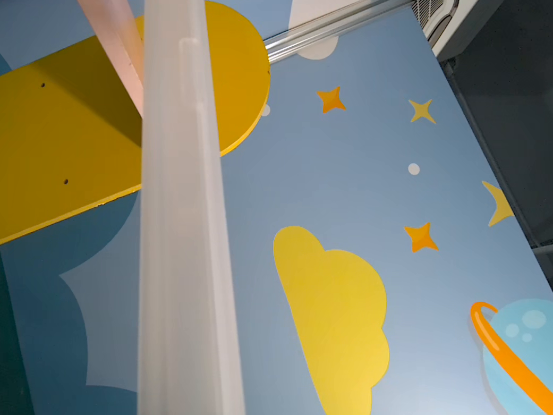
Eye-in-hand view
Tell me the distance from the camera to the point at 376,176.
about 75.5 centimeters
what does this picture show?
it shows a tilted view of a blue space-themed wall or panel, with a pale bar and a yellow rounded board in front of it.
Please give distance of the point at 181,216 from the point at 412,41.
about 84.9 centimeters
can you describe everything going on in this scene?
a blue surface is decorated with cartoon space art, including orange and yellow stars, a yellow cloud and a light blue planet with an orange ring. a pale, whitish bar runs up through the view in front of it, and a yellow board with a rounded end sits at the upper left. there's a dark area along the right edge, with a bit of white vented trim near the top.
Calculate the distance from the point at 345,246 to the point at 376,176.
about 14.3 centimeters
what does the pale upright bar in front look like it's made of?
it looks like smooth, slightly translucent plastic.
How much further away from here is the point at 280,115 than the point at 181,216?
about 68.5 centimeters
